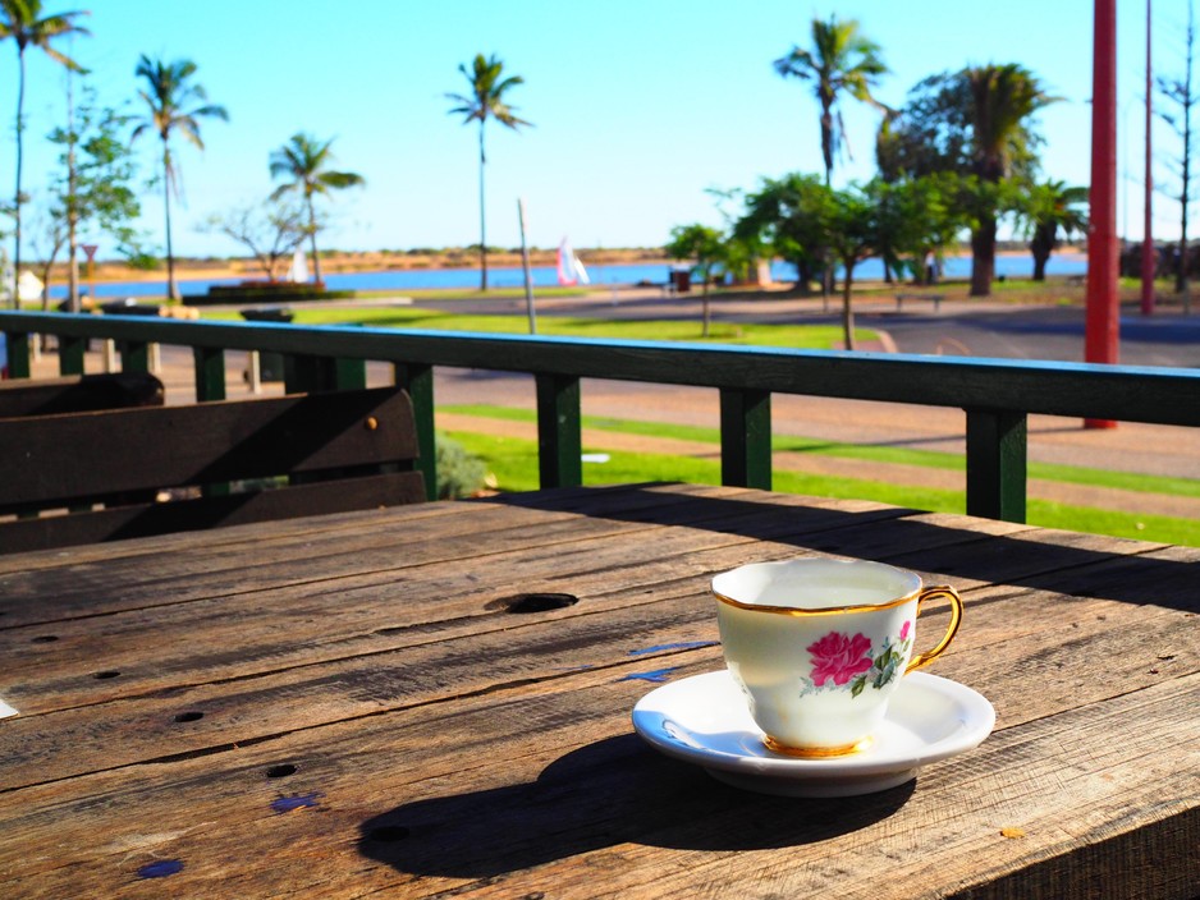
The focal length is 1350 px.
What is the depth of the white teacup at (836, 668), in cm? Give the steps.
Opposite edges: (716, 621), (961, 621)
Physical size ≈ 19.7 cm
Size in pixels = 961 − 716 = 245 px
Distance from the camera = focal length × physical size ÷ size in pixels = 1350 × 19.7 ÷ 245 = 108.6 cm
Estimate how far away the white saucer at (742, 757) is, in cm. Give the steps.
Opposite edges: (632, 723), (994, 728)
Physical size ≈ 30.5 cm
Size in pixels = √((994 − 632)² + (728 − 723)²) = 362 px
Distance from the camera = focal length × physical size ÷ size in pixels = 1350 × 30.5 ÷ 362 = 113.7 cm
